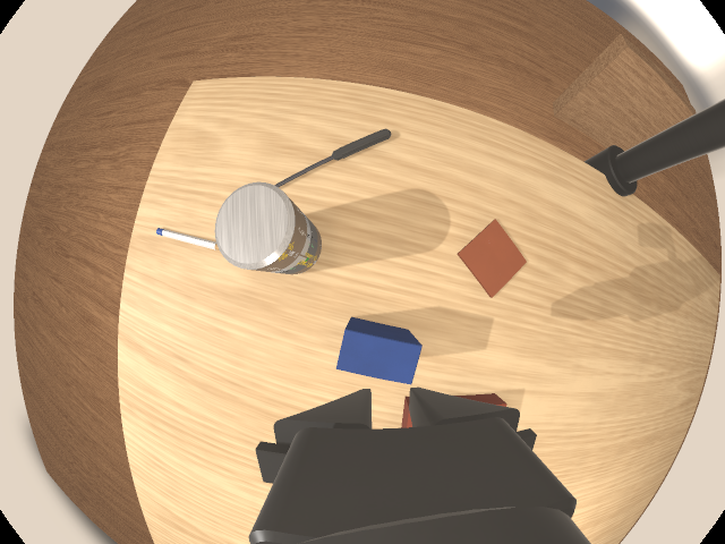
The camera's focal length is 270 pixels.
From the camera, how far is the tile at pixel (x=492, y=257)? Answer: 291 mm, roughly.
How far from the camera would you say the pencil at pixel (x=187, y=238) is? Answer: About 296 mm from the camera.
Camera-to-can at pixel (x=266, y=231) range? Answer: Roughly 179 mm from the viewpoint.
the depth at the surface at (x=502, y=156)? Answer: Around 301 mm.
